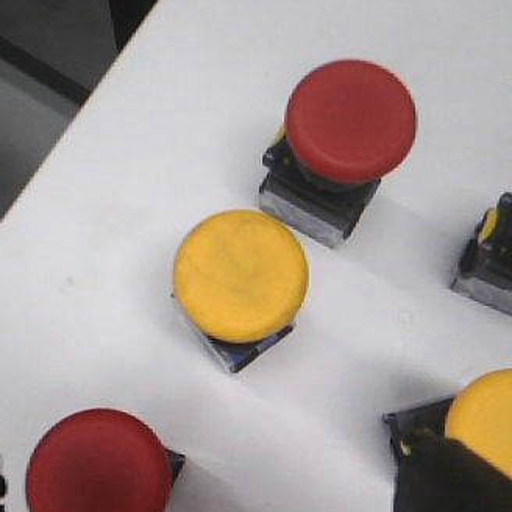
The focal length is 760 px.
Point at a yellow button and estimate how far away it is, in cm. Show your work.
Pixel: (239, 275)
Edge pixels: (174, 277), (308, 277)
Apparent size = 308 - 174 = 134 px
Actual size ~ 3.7 cm
Depth = focal length * actual size / apparent size = 760 * 3.7 / 134 = 21.0 cm
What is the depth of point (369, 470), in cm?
27.5
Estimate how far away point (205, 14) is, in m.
0.309
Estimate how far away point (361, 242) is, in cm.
29.1
